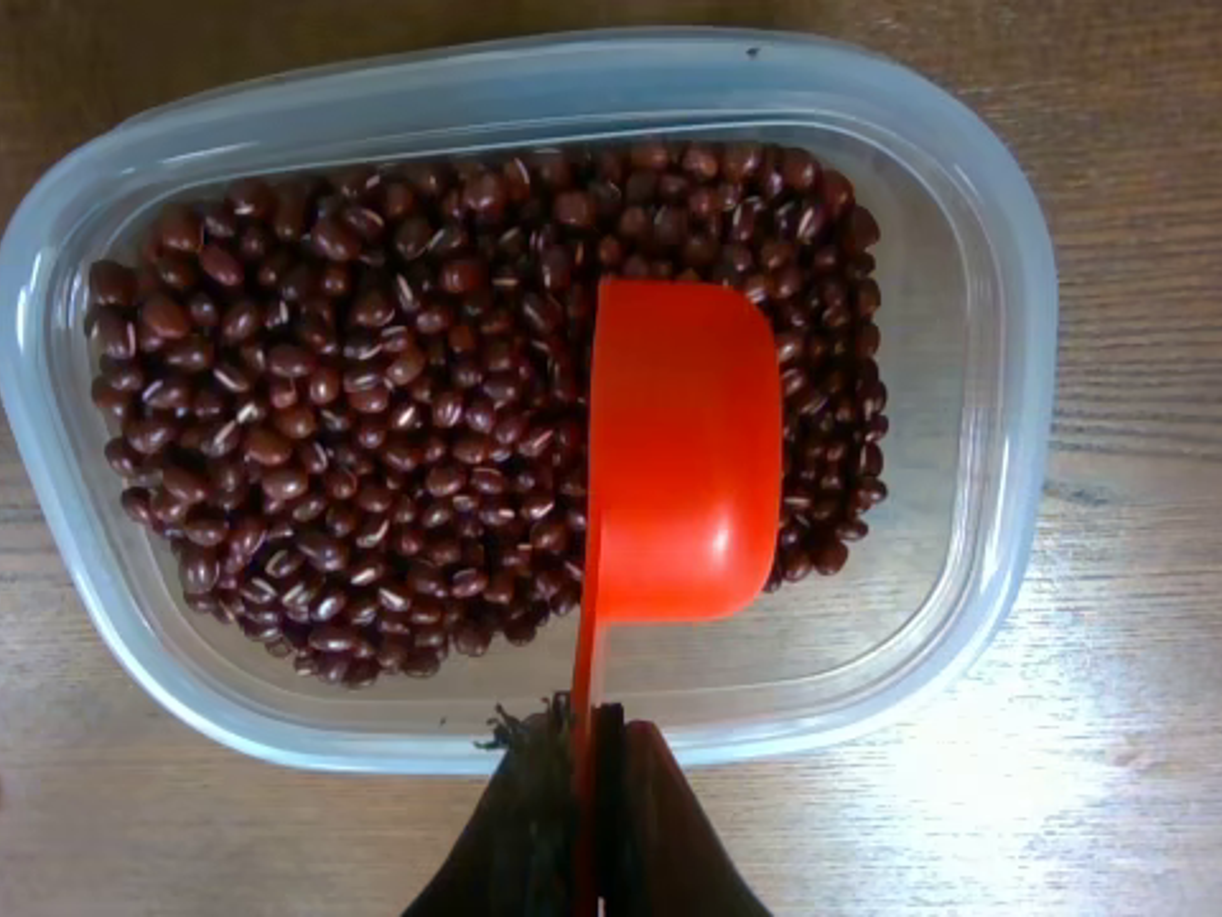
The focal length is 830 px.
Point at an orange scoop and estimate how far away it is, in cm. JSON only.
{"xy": [688, 373], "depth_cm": 11.9}
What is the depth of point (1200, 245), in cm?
18.2
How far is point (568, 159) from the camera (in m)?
0.142
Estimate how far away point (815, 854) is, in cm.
25.9
